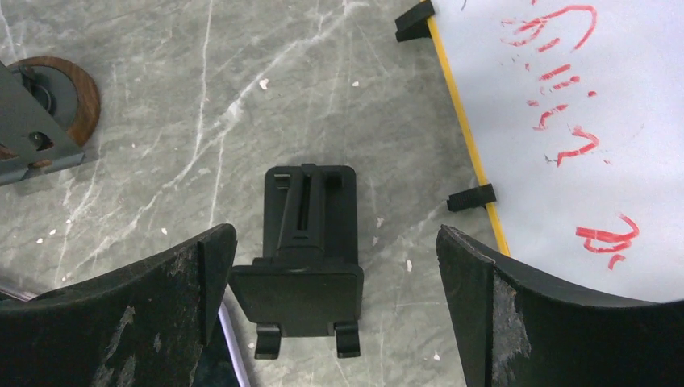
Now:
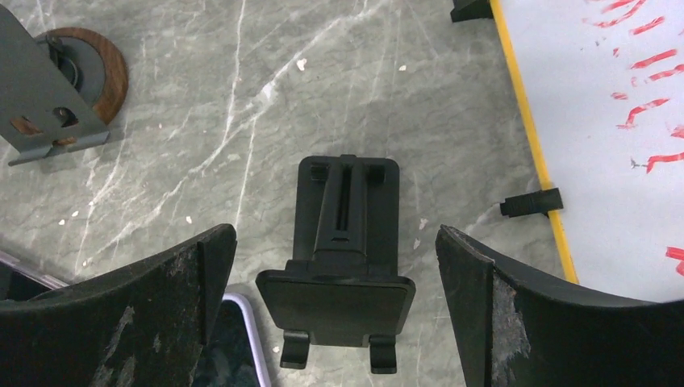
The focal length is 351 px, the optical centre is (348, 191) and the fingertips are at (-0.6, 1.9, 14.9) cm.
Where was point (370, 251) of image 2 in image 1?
[328, 247]
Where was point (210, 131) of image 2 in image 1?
[181, 148]
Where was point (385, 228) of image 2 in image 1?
[343, 227]
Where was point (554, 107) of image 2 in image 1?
[484, 113]
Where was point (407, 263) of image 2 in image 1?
[367, 258]
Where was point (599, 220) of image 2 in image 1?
[525, 209]
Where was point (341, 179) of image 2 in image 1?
[302, 186]
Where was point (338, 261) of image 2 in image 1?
[298, 256]
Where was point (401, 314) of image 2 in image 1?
[356, 300]
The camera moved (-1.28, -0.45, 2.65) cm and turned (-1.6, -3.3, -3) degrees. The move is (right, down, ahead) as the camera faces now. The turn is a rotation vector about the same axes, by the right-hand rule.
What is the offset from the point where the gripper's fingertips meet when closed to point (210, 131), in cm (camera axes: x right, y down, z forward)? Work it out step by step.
Same point in image 1: (181, 148)
Lens distortion: small
Without the rotation = (181, 148) rotated by (1.6, 3.3, 3) degrees = (207, 131)
Shift in x = 207 - 210 = -3 px, too small to triangulate
Estimated depth: about 25.9 cm
Right of the camera = (x - centre x) * depth / focal length = (210 - 348) * 25.9 / 351 = -10.2 cm
Down from the camera = (y - centre y) * depth / focal length = (131 - 191) * 25.9 / 351 = -4.4 cm
Offset = (right, down, depth) - fingertips = (-10.2, -4.4, 25.9) - (-0.6, 1.9, 14.9) = (-9.6, -6.3, 11.0) cm
Would closing now pinch that exact spot? no
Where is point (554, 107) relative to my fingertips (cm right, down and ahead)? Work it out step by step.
Same point in image 1: (484, 113)
Lens distortion: small
Without the rotation = (484, 113) rotated by (1.6, 3.3, 3) degrees = (513, 109)
Shift in x = 513 - 554 = -41 px
Pixels from centre = 513 - 348 = 165 px
Depth = (focal length * move right - pixels from centre * move ahead) / shift = (351 * (-1.28) - 165 * 2.65) / (-41) = (-449.28 - 437.25) / (-41) = -886.53 / (-41) = 21.6 cm
Right of the camera = (x - centre x) * depth / focal length = (554 - 348) * 21.6 / 351 = 12.7 cm
Down from the camera = (y - centre y) * depth / focal length = (107 - 191) * 21.6 / 351 = -5.2 cm
Offset = (right, down, depth) - fingertips = (12.7, -5.2, 21.6) - (-0.6, 1.9, 14.9) = (13.3, -7.1, 6.7) cm
Would closing now pinch that exact spot? no
